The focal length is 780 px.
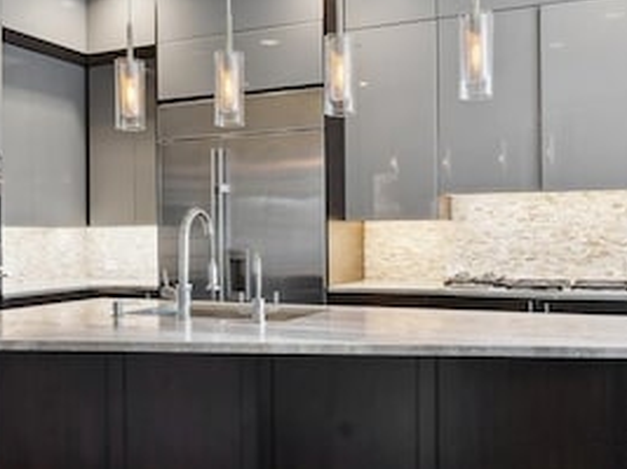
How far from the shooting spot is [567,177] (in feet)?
15.0

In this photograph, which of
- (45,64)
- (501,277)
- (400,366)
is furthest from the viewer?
(45,64)

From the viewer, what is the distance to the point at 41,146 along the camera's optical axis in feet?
18.3

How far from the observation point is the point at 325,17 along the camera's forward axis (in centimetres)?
498

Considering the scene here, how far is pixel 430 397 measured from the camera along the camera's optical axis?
7.80ft

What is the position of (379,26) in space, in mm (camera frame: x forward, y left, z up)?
(5088, -434, 1342)

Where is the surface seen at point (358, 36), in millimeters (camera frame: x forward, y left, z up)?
(5135, -300, 1292)

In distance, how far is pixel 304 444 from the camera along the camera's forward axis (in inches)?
101

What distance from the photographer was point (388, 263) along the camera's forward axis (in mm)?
5441

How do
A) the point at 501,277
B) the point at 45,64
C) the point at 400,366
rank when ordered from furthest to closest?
the point at 45,64 > the point at 501,277 > the point at 400,366

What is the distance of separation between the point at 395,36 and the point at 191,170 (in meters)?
1.61

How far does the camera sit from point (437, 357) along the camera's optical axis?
236 cm

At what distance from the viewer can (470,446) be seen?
2318 millimetres

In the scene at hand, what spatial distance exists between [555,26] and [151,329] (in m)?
3.21

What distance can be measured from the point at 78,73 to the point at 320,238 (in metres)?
2.39

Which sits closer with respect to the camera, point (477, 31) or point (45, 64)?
point (477, 31)

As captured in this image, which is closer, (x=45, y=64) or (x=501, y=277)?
(x=501, y=277)

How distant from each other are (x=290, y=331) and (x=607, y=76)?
117 inches

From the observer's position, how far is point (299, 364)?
258cm

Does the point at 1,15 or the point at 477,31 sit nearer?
the point at 477,31

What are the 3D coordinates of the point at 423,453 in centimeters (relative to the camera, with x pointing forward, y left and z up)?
(238, -34, -68)

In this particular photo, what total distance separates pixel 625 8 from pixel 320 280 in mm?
2399

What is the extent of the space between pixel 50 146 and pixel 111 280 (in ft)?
3.58
